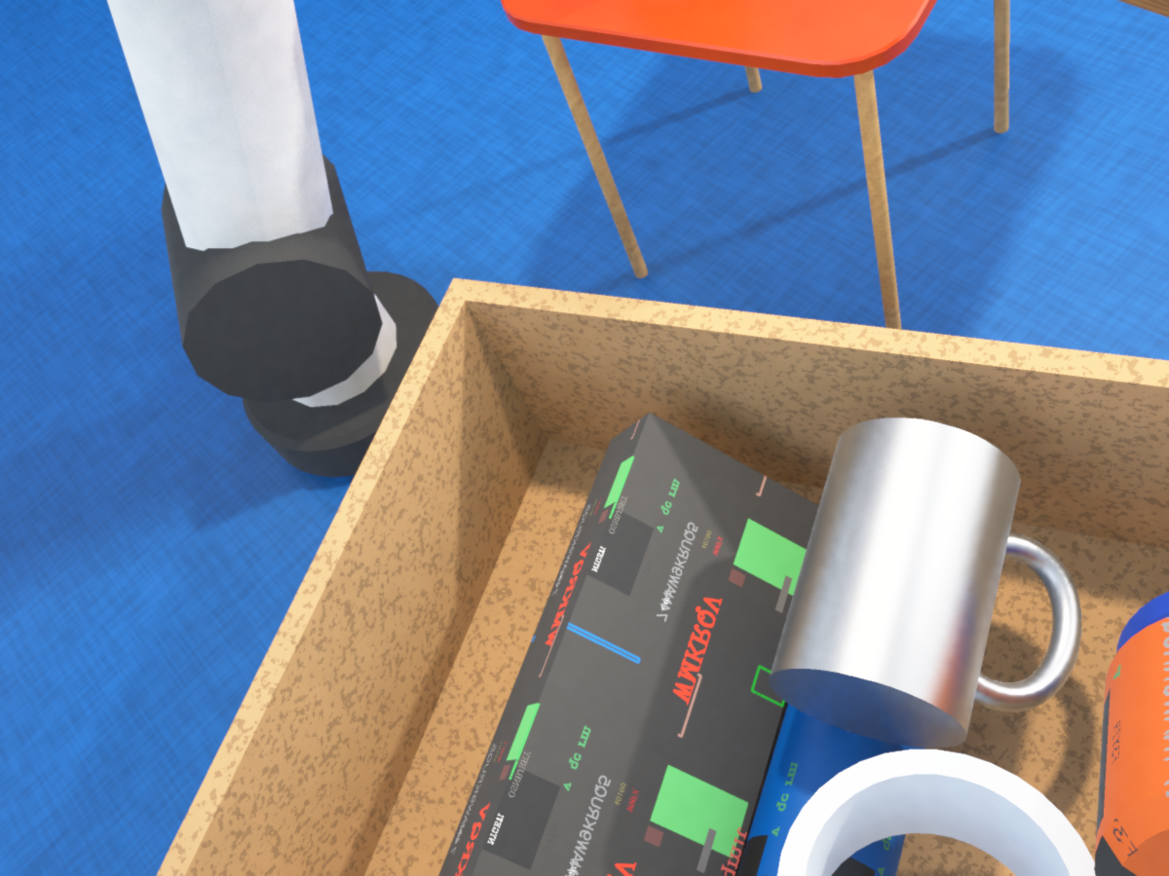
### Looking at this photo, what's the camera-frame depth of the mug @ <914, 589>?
Approximately 37.7 cm.

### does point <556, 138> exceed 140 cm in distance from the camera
No.

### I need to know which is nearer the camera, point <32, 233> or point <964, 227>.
I'd say point <964, 227>.

